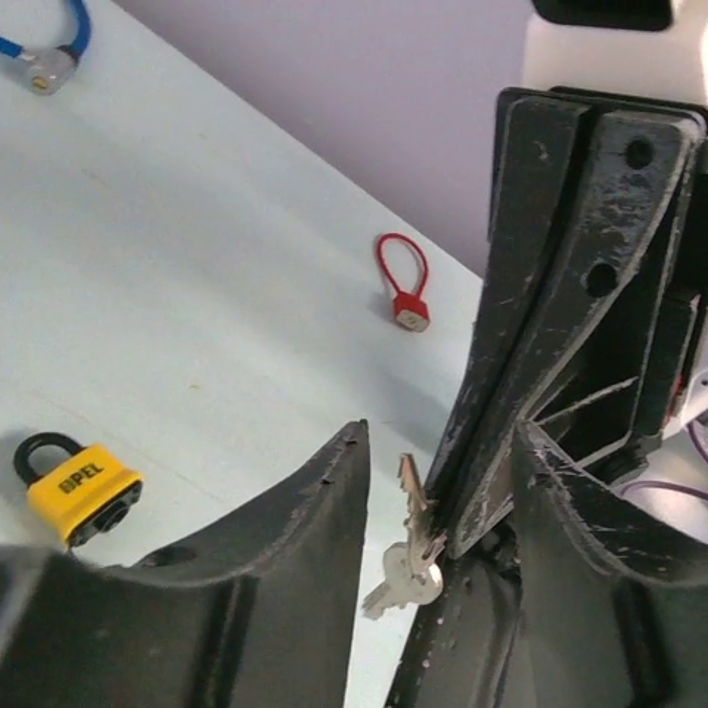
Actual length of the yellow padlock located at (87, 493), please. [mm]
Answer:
70 millimeters
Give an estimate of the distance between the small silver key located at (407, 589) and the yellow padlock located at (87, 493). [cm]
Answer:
24.8 centimeters
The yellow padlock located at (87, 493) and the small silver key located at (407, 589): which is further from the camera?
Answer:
the yellow padlock
